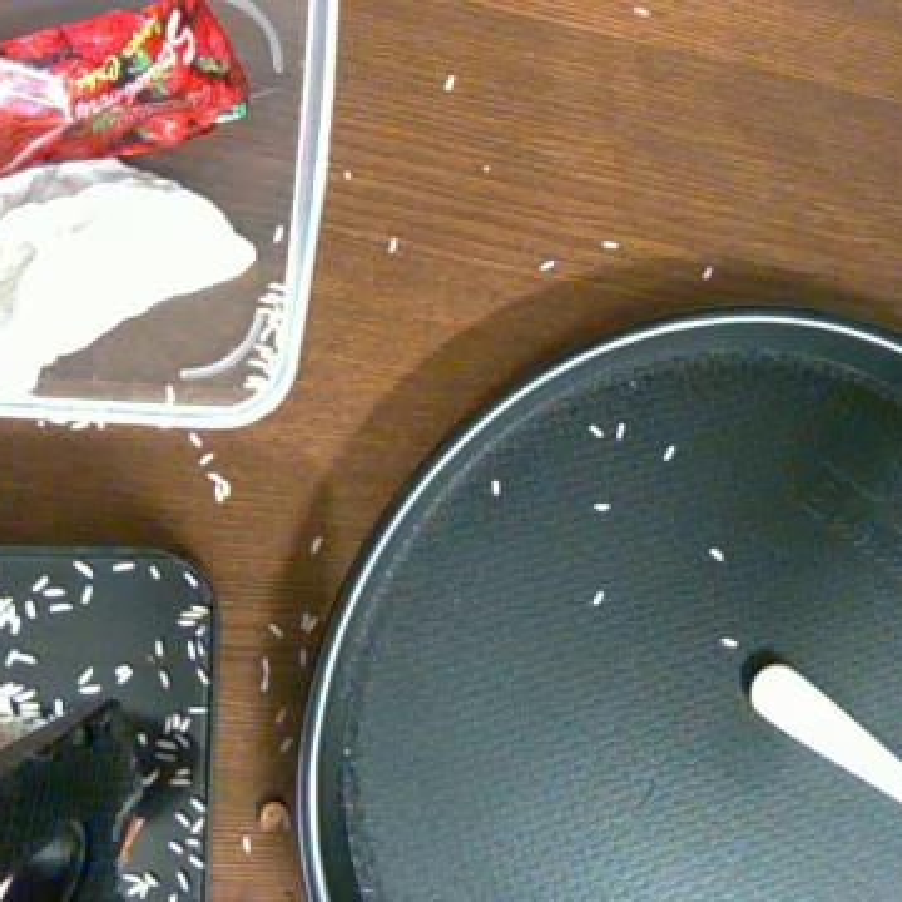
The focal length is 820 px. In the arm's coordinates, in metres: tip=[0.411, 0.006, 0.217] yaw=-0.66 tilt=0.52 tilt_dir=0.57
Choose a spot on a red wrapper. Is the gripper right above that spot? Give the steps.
Red wrapper: pixel (114, 86)
Spot straight below the gripper: (421, 556)
Offset right in the picture ~ -0.112 m
Offset up in the picture ~ 0.166 m
Picture right, in the arm's axes = (cos(yaw), sin(yaw)) = (cos(-0.66), sin(-0.66)) = (0.790, -0.613)
Picture up, in the arm's axes = (-sin(yaw), cos(yaw)) = (0.613, 0.790)
Move = offset right * picture right + offset up * picture up = -0.112 * (0.790, -0.613) + 0.166 * (0.613, 0.790) = (0.013, 0.200) m
New position = tip + move = (0.411, 0.006) + (0.013, 0.200) = (0.424, 0.206) m
Distance to move = sqrt(0.013**2 + 0.200**2) = 0.200 m
Lined up (within 0.02 m)? 0.200 >= 0.02, so no
